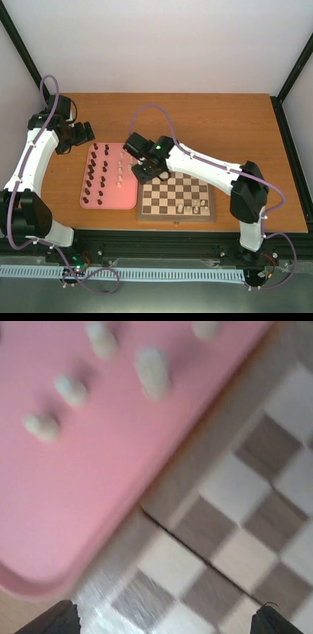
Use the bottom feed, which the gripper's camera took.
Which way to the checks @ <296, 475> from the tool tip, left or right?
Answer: right
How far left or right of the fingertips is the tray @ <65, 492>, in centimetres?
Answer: 6.9cm to the left
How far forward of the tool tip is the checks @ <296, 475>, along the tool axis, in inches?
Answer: 4.3in
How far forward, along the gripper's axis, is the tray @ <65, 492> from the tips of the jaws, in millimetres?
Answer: 127mm
